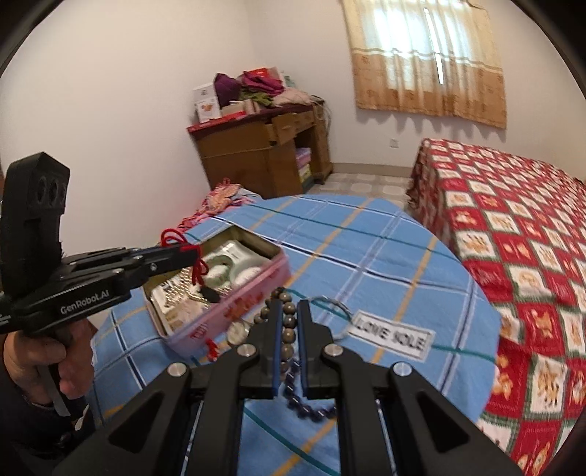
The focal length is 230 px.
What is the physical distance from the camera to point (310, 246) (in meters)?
0.367

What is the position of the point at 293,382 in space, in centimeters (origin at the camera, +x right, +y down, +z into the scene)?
(0.8, 13.2, 19.6)

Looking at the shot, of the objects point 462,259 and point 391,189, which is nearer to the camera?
point 462,259

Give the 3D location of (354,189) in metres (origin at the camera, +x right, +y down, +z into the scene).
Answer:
(0.610, -0.534, 1.887)

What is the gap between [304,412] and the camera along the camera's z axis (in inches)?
6.57

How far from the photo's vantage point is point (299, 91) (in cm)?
138.7

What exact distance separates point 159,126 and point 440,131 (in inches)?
88.89

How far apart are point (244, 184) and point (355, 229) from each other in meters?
1.175

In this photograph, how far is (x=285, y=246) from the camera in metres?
0.382

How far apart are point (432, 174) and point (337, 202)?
53.2 cm

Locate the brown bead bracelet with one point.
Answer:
(288,322)

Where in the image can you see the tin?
[234,319]

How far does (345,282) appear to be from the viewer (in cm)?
29.3

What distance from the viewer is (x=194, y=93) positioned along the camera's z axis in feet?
3.536

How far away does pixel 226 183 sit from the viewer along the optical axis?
1341 mm

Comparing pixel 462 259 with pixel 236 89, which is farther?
pixel 236 89

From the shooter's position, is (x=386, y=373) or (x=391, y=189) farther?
(x=391, y=189)

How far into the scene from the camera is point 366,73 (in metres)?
1.422

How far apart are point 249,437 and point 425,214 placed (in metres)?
1.011
